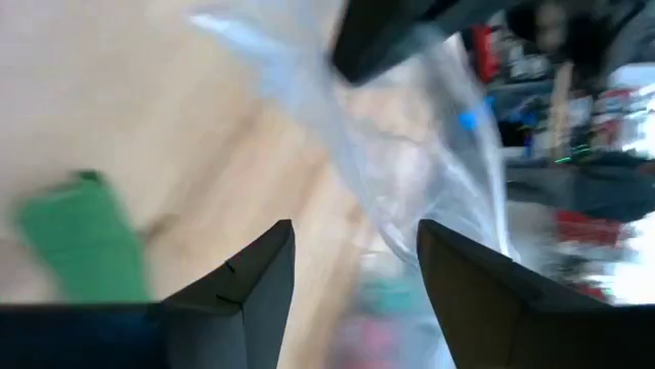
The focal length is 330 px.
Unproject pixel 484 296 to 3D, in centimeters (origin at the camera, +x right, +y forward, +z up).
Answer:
(3.3, 7.0, -2.4)

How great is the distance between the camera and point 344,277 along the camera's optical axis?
440 millimetres

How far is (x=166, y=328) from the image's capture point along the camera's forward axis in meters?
0.04

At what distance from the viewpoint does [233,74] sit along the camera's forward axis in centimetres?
29.3

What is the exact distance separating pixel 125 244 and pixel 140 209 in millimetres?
25

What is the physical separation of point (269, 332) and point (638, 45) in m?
0.20

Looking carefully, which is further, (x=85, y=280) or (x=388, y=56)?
(x=85, y=280)

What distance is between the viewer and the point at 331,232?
41.2cm

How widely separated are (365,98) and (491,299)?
1.353ft

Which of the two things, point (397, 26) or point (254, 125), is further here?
point (254, 125)

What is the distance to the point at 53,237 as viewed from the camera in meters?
0.19

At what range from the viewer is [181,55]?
0.26 m

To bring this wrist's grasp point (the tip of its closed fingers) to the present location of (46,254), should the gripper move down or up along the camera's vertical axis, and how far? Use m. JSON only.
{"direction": "down", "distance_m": 0.023}

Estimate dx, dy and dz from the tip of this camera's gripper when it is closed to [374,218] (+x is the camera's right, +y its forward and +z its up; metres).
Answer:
(0.059, 0.381, -0.034)

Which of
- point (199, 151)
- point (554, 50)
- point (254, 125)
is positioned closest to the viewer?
point (554, 50)

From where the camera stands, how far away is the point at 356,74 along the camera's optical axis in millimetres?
104

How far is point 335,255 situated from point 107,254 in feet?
0.85

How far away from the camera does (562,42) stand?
16.1 centimetres

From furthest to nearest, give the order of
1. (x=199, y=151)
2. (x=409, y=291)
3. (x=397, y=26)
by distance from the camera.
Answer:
(x=409, y=291) → (x=199, y=151) → (x=397, y=26)

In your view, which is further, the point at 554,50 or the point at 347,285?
the point at 347,285

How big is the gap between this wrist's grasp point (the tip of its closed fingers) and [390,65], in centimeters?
5.5

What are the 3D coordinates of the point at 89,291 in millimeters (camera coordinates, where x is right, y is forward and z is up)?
(-150, 209, -68)

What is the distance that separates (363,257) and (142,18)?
378mm

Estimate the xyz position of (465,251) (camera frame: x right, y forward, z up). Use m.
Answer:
(0.034, 0.082, -0.017)

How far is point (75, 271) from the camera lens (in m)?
0.20

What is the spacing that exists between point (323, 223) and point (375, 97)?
199 mm

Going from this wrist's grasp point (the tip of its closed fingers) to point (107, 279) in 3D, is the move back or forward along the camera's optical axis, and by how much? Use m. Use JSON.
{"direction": "forward", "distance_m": 0.107}
